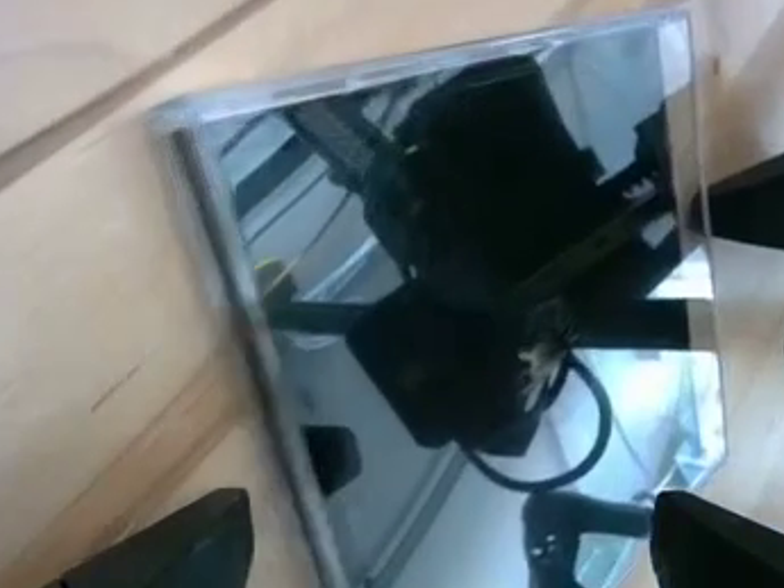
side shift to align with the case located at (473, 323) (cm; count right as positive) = +0.5
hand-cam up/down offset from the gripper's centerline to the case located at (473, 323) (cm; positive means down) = -2.2
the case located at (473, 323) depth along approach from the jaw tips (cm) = 3.3
